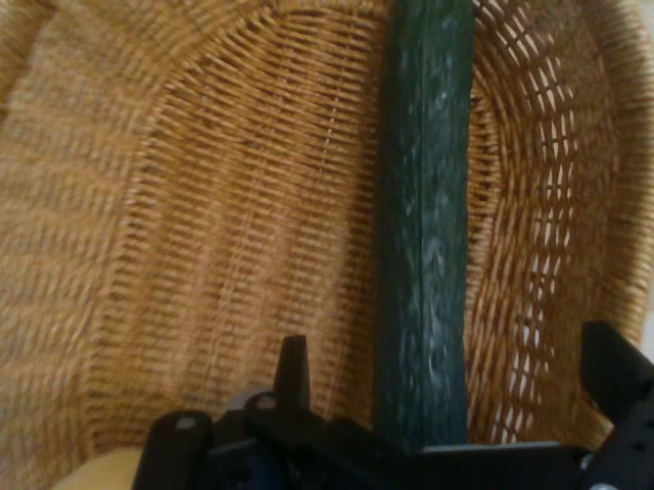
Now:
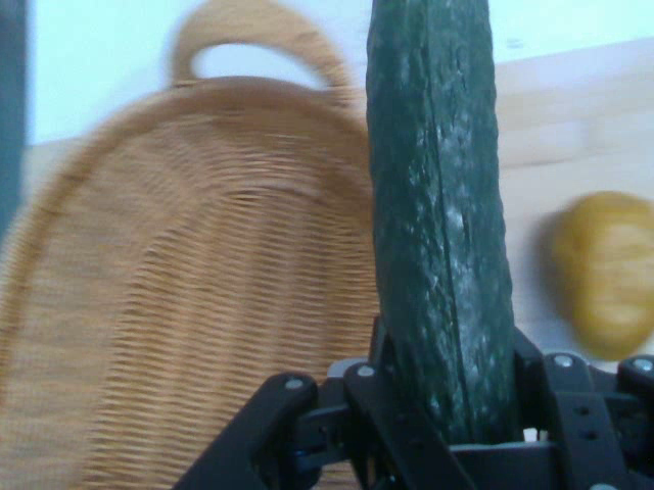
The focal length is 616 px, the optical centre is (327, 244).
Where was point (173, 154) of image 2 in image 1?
out of view
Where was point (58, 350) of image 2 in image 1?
[46, 214]
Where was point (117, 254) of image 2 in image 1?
[127, 88]
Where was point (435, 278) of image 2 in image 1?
moved
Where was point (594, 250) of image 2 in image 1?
out of view
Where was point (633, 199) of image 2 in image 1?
out of view
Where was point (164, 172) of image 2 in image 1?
out of view
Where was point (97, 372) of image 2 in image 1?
[101, 248]
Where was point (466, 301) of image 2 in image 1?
moved
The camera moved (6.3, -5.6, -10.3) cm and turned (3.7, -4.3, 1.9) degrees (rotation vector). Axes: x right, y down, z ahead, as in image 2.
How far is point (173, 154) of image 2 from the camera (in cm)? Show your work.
Same point in image 1: out of view, so can't triangulate
Depth ≈ 38.6 cm
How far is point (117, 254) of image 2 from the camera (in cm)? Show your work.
Same point in image 1: (127, 88)
Lens distortion: small
With the camera's turn undone = (127, 88) rotated by (-3.7, 4.3, -1.9) degrees = (175, 138)
Shift in y = 138 − 254 = -116 px
Pixels from centre = 138 − 244 = -106 px
Depth = (focal length × move down − pixels from centre × move ahead) ÷ shift = (616 × (-5.6) − (-106) × (-10.3)) ÷ (-116) = (-3449.6 − 1091.8) ÷ (-116) = -4541.4 ÷ (-116) = 39.1 cm
